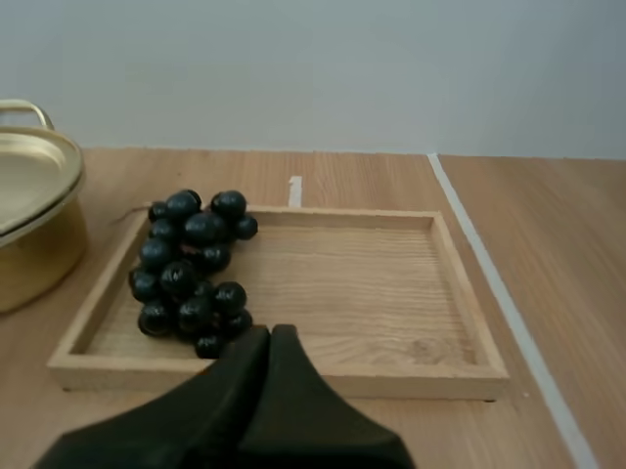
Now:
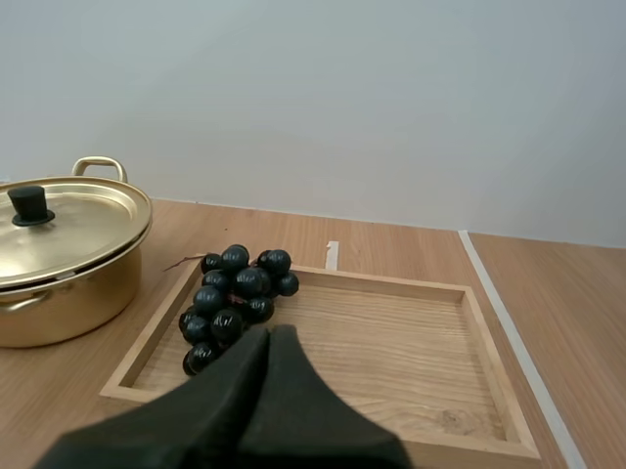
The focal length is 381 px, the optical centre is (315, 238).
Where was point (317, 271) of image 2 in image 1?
[279, 210]
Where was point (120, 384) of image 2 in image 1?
[71, 352]
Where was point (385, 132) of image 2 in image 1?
[342, 49]
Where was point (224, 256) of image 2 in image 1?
[169, 203]
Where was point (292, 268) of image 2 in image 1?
[251, 209]
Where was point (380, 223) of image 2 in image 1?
[344, 152]
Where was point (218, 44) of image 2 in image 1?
out of view
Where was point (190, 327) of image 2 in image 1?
[138, 285]
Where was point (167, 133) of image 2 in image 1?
[96, 68]
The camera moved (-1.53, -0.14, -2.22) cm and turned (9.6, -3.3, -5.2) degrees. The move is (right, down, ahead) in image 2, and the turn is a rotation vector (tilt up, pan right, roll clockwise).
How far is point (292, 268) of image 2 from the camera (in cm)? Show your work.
Match in image 1: (251, 209)
Lens distortion: small
With the camera's turn undone = (251, 209) rotated by (-9.6, 3.3, 5.2) degrees = (273, 268)
Parallax in x = 273 - 292 = -19 px
Pixels from centre = 273 - 315 = -42 px
Depth = (focal length * move right - pixels from centre * move ahead) / parallax = (381 * (-1.53) - (-42) * (-2.22)) / (-19) = (-582.93 - 93.24) / (-19) = -676.17 / (-19) = 35.6 cm
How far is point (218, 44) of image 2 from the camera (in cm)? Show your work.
Match in image 1: out of view, so can't triangulate
Depth ≈ 40.5 cm
